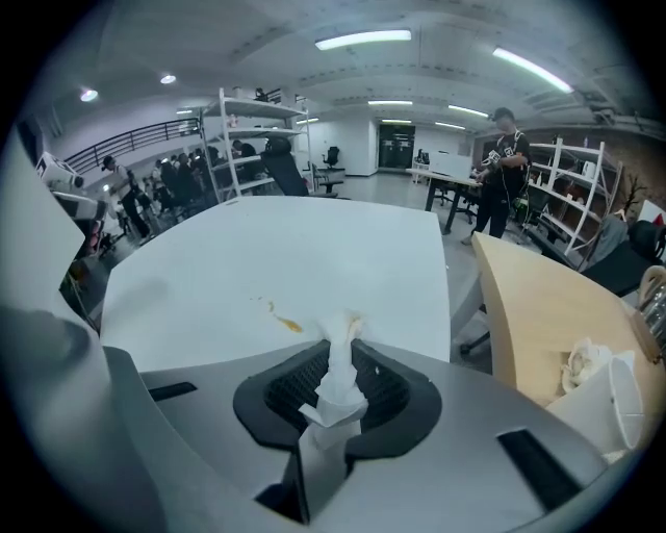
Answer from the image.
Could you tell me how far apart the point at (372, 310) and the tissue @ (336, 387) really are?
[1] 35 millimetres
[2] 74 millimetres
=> 2
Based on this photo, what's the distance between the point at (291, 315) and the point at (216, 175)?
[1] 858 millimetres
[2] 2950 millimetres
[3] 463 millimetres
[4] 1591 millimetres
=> 2
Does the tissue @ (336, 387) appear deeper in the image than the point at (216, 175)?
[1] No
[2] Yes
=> 1
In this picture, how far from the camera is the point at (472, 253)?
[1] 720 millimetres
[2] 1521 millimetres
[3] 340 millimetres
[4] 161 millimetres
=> 2
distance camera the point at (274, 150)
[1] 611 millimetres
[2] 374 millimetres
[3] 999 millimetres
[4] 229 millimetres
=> 3
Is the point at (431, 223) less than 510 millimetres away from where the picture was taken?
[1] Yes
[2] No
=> 1
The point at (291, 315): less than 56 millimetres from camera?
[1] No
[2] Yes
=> 1
